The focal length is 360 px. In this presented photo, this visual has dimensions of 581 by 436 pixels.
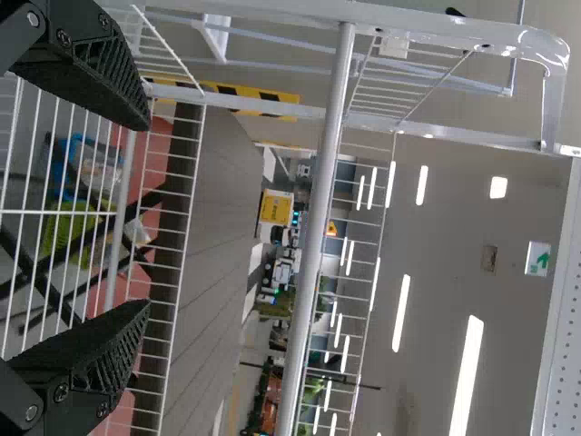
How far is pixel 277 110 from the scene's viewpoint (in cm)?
50.1

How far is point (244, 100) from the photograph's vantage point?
501 millimetres
